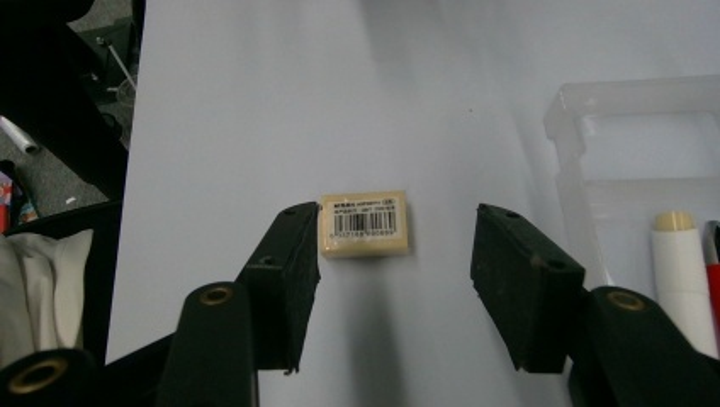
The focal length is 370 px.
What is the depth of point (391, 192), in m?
0.140
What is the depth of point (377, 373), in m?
0.128
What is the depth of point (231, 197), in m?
0.161
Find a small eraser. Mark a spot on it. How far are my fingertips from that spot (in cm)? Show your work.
Where the fingertips would meet: pixel (388, 224), depth ≈ 11.2 cm
Small eraser: pixel (364, 217), depth ≈ 13.7 cm
Forward = object depth - fingertip depth = 13.7 - 11.2 = 2.5 cm
Right of the fingertips ≈ -0.7 cm
Down from the fingertips ≈ -0.1 cm
Total distance = sqrt(forward^2 + right^2 + down^2) = sqrt(2.5^2 + (-0.7)^2 + (-0.1)^2) = 2.6 cm
